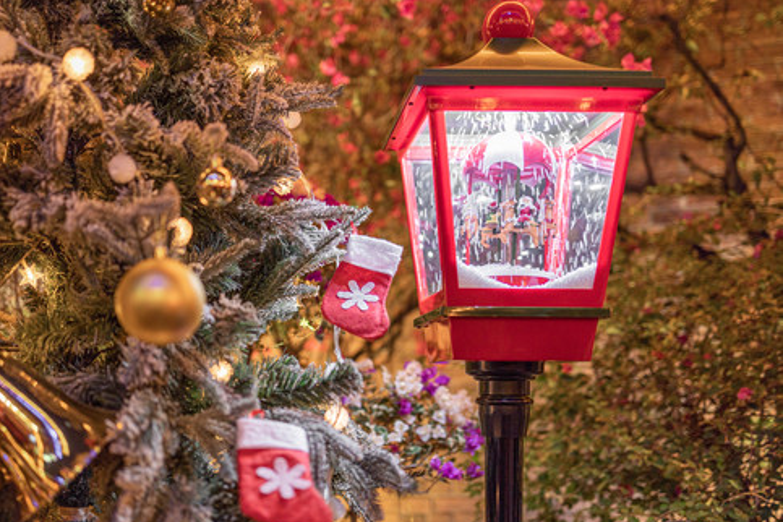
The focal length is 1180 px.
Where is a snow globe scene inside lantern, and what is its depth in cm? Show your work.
Position in the image: (530, 195)
Endpoints: (511, 287), (547, 112)
Span in the image = sqrt((547 - 511)^2 + (287 - 112)^2) = 179 px
Real span: about 22.2 cm
Distance = focal length * real span / span in the image = 1180 * 22.2 / 179 = 146.3 cm
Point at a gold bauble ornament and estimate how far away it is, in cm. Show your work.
Position in the image: (159, 300)
Endpoints: (115, 299), (205, 302)
Span in the image = sqrt((205 - 115)^2 + (302 - 299)^2) = 90 px
Real span: about 8.0 cm
Distance = focal length * real span / span in the image = 1180 * 8.0 / 90 = 104.9 cm
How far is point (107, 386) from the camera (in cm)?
120.2
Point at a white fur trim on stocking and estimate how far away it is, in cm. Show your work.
Position in the image: (269, 435)
Endpoints: (237, 430), (307, 440)
Span in the image = sqrt((307 - 237)^2 + (440 - 430)^2) = 71 px
Real span: about 6.8 cm
Distance = focal length * real span / span in the image = 1180 * 6.8 / 71 = 113.0 cm
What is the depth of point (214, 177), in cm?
117.2
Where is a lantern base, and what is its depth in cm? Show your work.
Position in the image: (511, 333)
Endpoints: (425, 334), (595, 331)
Span in the image = sqrt((595 - 425)^2 + (334 - 331)^2) = 170 px
Real span: about 20.8 cm
Distance = focal length * real span / span in the image = 1180 * 20.8 / 170 = 144.4 cm
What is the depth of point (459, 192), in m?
1.48
